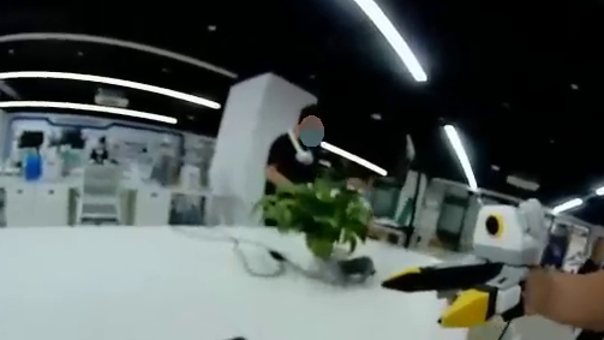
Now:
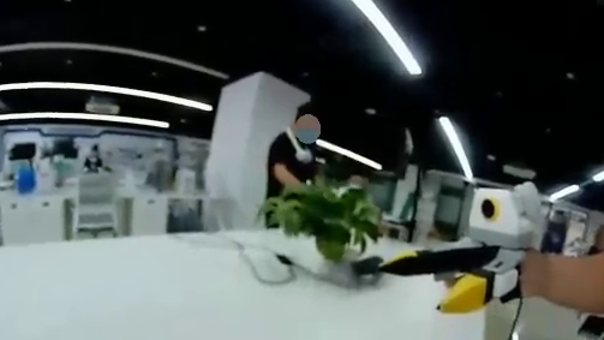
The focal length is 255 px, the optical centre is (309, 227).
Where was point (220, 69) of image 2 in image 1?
[229, 68]
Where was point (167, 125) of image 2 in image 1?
[175, 121]
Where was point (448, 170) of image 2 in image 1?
[452, 178]
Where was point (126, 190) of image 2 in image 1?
[131, 182]
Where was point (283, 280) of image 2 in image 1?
[273, 274]
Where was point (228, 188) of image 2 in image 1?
[232, 185]
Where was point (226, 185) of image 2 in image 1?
[230, 183]
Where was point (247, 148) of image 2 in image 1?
[252, 147]
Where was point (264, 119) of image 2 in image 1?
[270, 120]
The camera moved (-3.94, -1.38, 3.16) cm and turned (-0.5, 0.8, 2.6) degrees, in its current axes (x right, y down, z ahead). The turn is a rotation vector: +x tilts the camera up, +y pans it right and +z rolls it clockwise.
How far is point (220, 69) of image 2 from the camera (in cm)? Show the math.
In image 1: (229, 68)
Lens distortion: too large to triangulate
Depth ≈ 327.6 cm
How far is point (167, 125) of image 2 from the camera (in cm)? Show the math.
In image 1: (175, 121)
Lens distortion: too large to triangulate
Depth ≈ 370.8 cm
